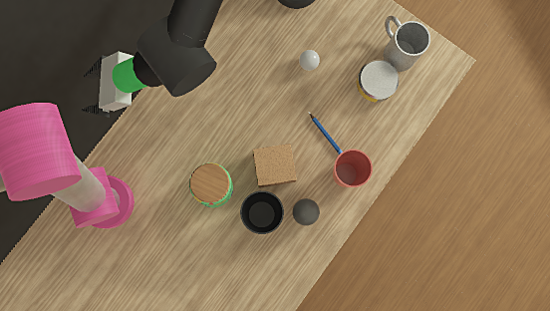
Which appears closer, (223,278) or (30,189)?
(30,189)

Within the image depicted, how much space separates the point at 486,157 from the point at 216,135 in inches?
50.57

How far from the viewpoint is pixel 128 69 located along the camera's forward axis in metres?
0.907

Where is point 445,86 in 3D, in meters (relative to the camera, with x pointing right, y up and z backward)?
(0.365, 0.148, -1.272)

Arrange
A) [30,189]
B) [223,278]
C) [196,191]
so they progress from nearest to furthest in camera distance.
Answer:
[30,189]
[196,191]
[223,278]

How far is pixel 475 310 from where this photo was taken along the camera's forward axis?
2.079 meters

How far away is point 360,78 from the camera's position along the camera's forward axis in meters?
1.233

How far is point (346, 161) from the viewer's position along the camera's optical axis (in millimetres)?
1223

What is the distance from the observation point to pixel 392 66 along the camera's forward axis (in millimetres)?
1238

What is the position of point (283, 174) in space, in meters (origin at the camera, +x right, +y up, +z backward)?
(0.017, -0.039, -1.190)

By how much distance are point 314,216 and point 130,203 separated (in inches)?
14.41

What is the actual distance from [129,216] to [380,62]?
1.981ft

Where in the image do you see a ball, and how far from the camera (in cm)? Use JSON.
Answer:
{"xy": [309, 60], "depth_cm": 122.7}

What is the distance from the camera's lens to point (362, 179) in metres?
1.168

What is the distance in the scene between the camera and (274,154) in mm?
1196

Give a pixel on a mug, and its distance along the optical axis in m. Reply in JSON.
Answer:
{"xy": [408, 41], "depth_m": 1.272}

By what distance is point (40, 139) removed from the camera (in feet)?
2.115

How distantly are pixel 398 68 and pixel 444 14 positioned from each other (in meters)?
1.112

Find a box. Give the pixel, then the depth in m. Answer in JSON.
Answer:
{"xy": [274, 165], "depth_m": 1.192}
